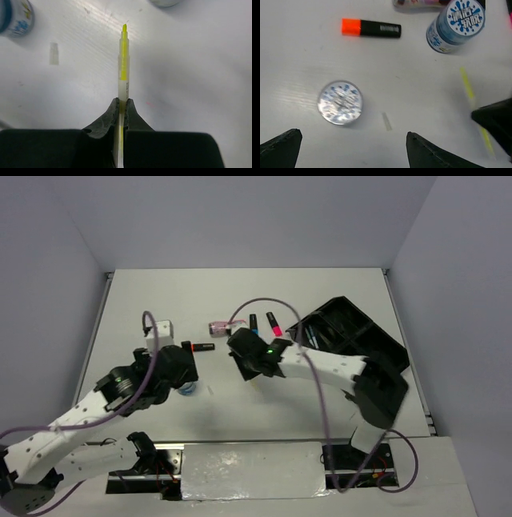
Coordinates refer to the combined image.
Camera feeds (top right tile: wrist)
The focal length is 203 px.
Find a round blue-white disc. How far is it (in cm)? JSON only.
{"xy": [340, 102], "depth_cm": 27.9}
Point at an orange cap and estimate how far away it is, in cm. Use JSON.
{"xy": [351, 27], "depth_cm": 33.8}
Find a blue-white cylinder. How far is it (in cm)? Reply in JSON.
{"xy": [455, 25], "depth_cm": 29.8}
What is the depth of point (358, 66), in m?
0.35
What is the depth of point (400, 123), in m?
0.35
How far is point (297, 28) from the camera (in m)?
0.35
